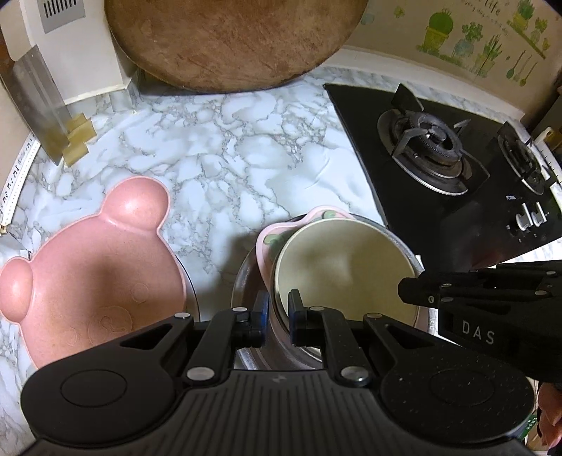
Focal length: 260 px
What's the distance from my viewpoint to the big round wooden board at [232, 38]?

About 11.9 inches.

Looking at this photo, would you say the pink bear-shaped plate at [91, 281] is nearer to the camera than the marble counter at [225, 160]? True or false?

true

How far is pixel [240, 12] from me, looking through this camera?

It's 10.4 inches away.

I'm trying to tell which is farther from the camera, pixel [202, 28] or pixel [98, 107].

Pixel [98, 107] lies farther out.

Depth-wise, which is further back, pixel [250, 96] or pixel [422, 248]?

Pixel [250, 96], it's more distant.

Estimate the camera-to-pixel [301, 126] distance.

Roughly 15.0 inches.

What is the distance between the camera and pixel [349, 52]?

The camera is 18.1 inches from pixel [349, 52].

